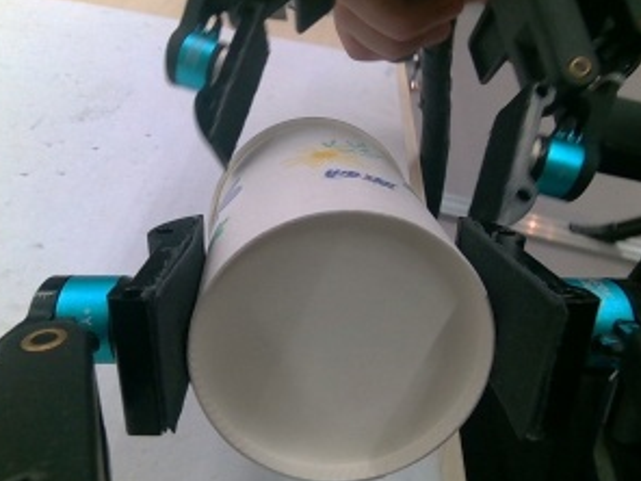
How far away from the viewer does pixel [195, 61] sit?
12.5 centimetres.
How far is the paper cup located at [338, 345] located from pixel [429, 464]?
13.6 centimetres.
Is the separation between the paper cup located at [338, 345] and the camera under 20 centimetres? Reply YES or NO.
YES.
Pixel [440, 55] or pixel [22, 11]: which one is nearer the camera?
Pixel [440, 55].
